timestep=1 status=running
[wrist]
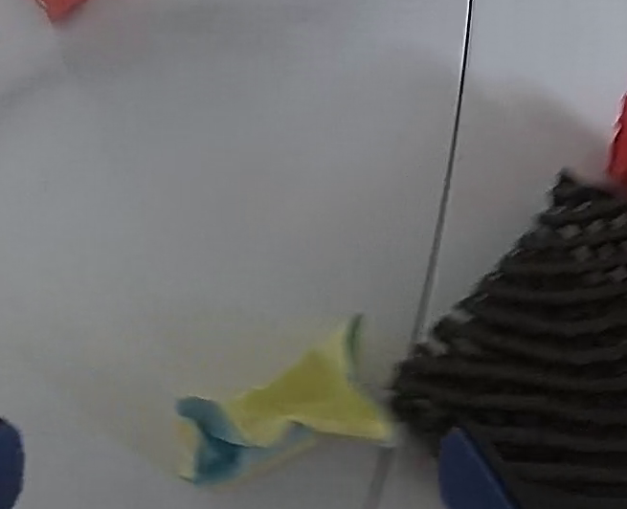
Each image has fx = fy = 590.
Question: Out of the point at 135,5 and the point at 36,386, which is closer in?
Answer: point at 36,386

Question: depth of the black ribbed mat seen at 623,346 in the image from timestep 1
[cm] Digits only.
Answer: 15.0

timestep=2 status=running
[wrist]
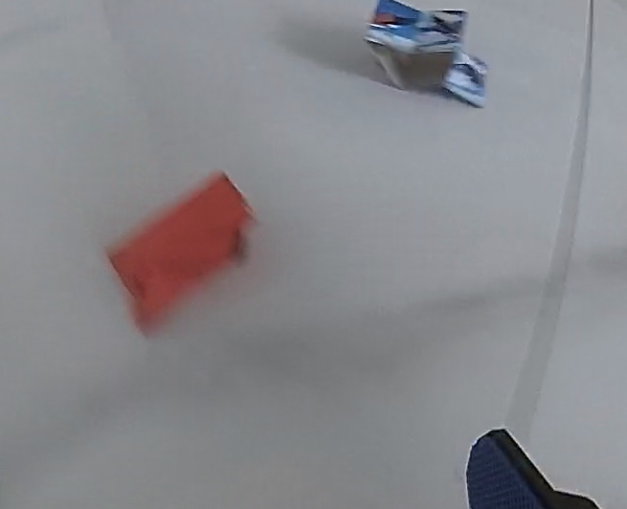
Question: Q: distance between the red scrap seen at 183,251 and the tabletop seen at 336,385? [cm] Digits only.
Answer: 9.5

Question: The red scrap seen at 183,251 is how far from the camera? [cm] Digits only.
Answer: 27.4

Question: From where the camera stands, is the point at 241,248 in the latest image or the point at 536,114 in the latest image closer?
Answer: point at 241,248 in the latest image

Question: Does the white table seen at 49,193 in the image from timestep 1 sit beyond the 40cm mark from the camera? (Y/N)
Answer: N.

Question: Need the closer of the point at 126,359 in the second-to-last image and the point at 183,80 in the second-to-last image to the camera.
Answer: point at 126,359 in the second-to-last image

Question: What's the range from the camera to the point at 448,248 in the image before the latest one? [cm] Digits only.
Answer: 19.7

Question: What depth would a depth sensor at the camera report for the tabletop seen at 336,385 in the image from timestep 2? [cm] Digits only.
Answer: 26.2

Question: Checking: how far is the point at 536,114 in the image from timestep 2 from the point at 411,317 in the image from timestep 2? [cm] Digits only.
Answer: 18.1

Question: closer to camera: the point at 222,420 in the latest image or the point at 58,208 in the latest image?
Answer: point at 222,420 in the latest image

